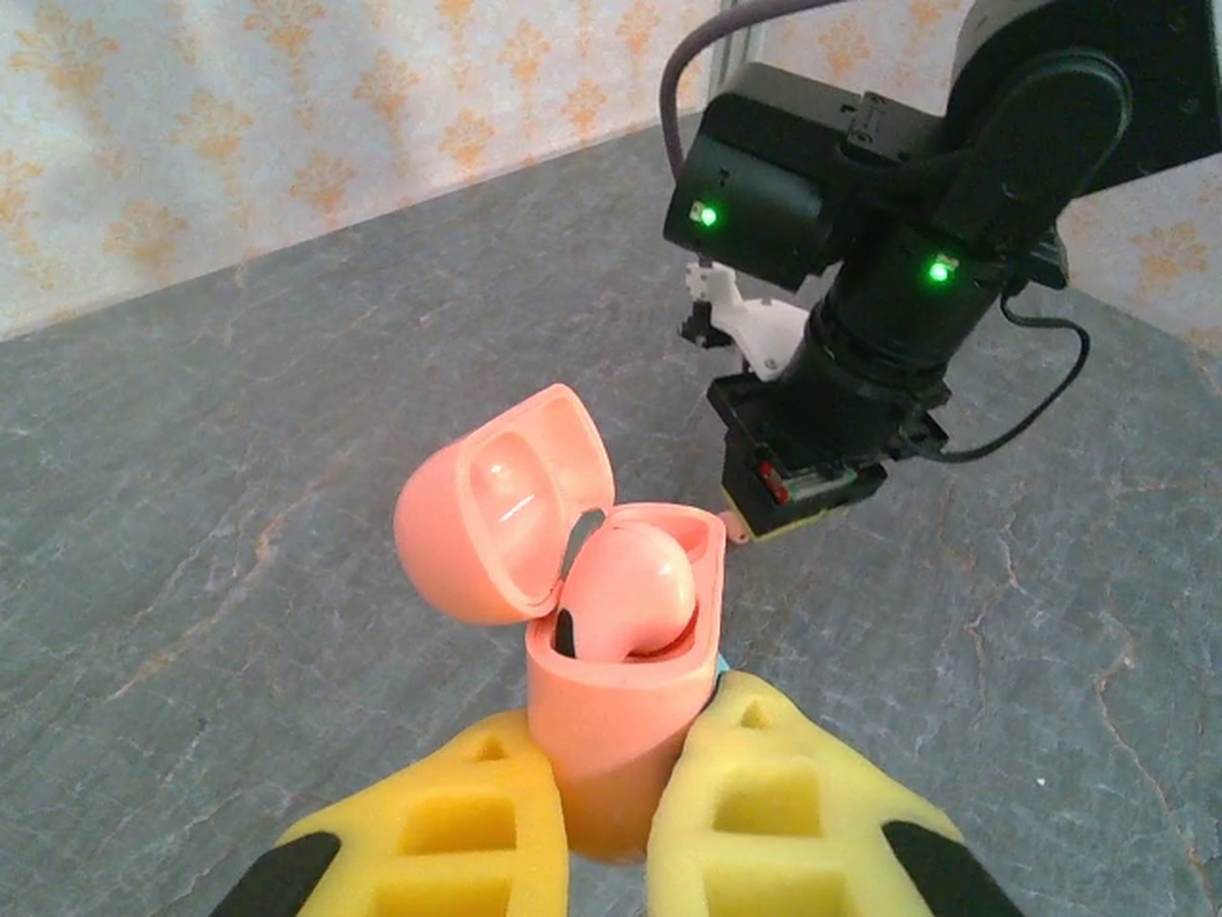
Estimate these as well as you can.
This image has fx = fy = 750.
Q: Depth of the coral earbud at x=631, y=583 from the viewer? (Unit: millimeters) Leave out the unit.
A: 85
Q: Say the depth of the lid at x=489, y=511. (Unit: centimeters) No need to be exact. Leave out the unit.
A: 9
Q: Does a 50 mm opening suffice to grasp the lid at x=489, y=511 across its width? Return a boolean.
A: True
